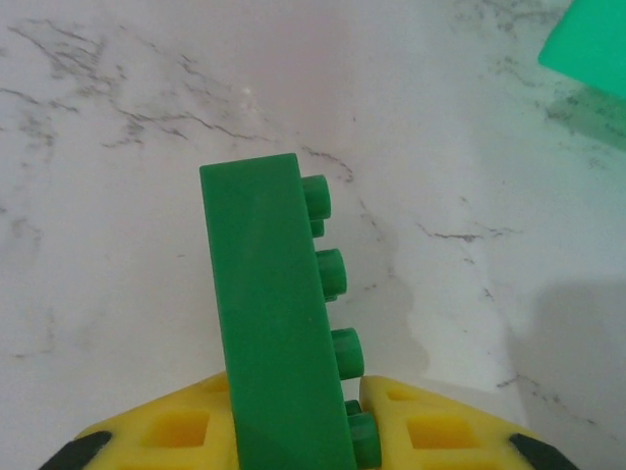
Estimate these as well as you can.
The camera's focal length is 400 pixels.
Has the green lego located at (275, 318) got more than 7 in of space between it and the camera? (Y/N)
N
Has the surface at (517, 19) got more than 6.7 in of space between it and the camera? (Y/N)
N
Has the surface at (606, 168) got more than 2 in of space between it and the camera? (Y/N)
Y
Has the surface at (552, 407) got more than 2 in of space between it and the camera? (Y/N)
Y
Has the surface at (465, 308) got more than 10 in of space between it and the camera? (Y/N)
N
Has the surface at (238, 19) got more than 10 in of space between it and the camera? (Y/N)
N
